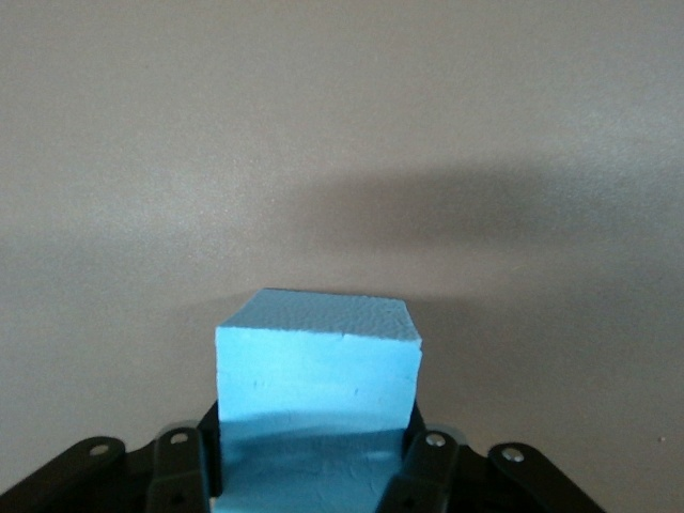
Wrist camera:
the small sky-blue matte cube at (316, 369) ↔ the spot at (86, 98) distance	14.4 centimeters.
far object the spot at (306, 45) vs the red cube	Not in this picture.
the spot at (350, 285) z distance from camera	16.7 centimeters.
